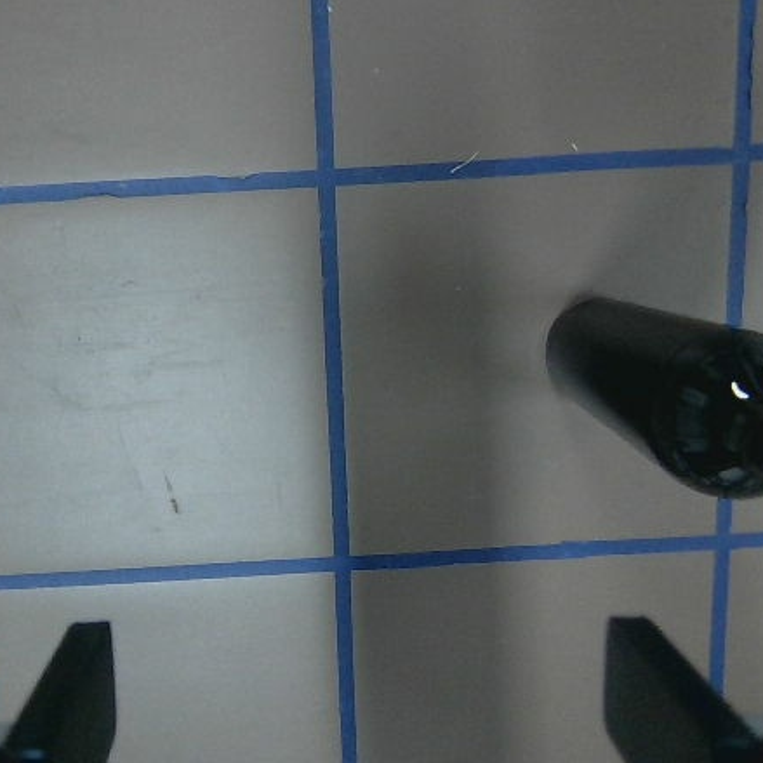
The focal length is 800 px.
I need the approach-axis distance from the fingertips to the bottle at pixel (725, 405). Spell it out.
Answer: one hundred sixty-one millimetres
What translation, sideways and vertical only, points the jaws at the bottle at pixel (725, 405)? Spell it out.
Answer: one hundred sixty millimetres right and eighteen millimetres up
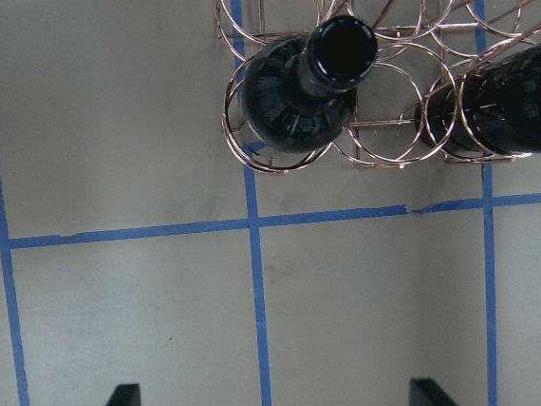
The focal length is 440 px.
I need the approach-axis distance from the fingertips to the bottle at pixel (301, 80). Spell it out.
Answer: fifty-nine millimetres
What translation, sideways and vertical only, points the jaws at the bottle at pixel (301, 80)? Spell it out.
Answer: seventeen millimetres right and one hundred twenty-four millimetres up
